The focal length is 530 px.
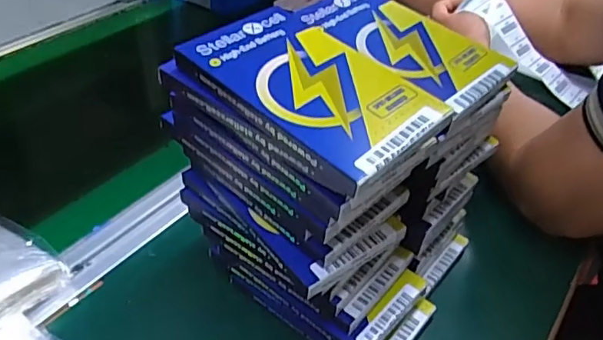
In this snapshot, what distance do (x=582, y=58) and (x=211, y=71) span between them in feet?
1.758

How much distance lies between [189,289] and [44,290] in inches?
3.87

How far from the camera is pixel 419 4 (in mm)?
741

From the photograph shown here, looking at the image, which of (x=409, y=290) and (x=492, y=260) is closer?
(x=409, y=290)

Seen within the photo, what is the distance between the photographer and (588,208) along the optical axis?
0.388 metres

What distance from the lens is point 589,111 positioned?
373 mm

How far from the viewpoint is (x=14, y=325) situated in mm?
360

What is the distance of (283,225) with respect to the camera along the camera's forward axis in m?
0.311

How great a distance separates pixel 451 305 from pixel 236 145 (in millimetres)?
394

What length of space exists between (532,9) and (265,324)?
1.857 feet

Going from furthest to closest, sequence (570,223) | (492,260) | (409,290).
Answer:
1. (492,260)
2. (570,223)
3. (409,290)

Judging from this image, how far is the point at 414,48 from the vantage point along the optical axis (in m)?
0.333

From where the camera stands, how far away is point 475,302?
572mm

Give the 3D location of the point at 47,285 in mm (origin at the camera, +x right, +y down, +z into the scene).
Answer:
(-178, 81, 380)

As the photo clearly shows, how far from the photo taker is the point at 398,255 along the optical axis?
1.210 ft

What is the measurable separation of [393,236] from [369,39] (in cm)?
12.4

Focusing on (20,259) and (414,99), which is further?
(20,259)

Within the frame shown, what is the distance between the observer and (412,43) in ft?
1.105

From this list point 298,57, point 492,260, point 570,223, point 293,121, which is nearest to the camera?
point 293,121

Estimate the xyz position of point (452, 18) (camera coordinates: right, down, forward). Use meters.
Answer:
(0.183, -0.183, 0.645)

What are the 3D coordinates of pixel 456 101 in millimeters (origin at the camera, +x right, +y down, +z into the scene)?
(88, -39, 301)

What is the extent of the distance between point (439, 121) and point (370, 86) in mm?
40

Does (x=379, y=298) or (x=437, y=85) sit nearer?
(x=437, y=85)
